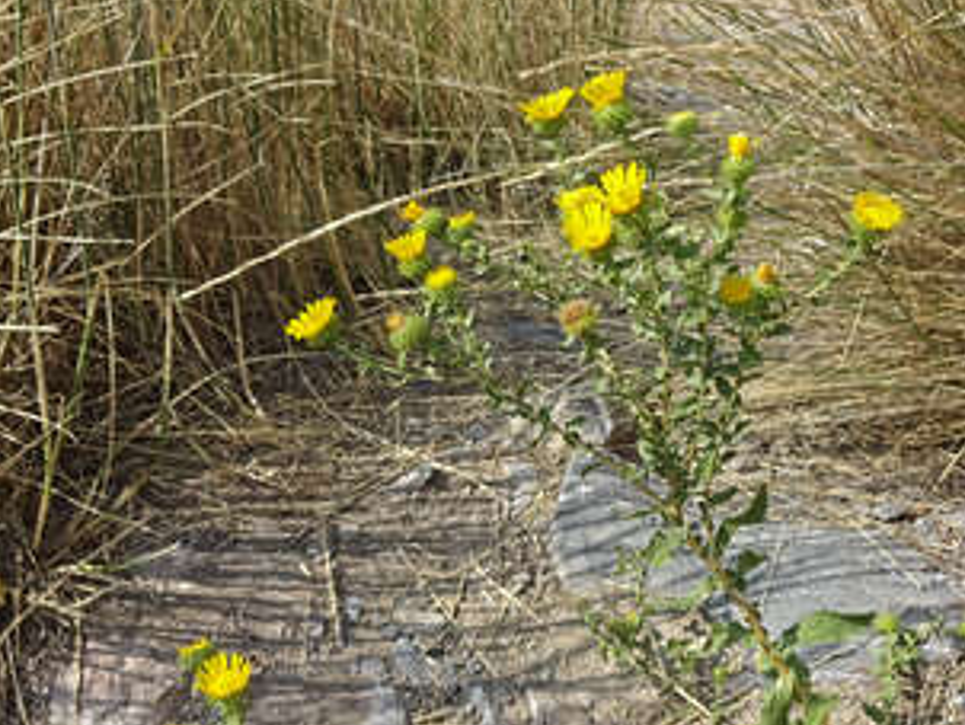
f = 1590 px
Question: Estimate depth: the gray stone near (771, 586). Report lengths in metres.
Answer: 1.127 m

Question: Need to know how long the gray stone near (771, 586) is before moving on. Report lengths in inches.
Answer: 11.8 in

